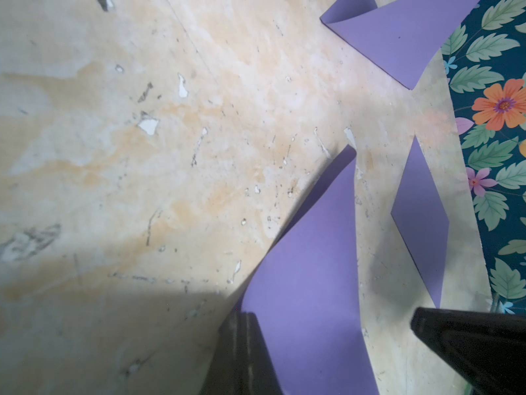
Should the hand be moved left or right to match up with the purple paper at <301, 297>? right
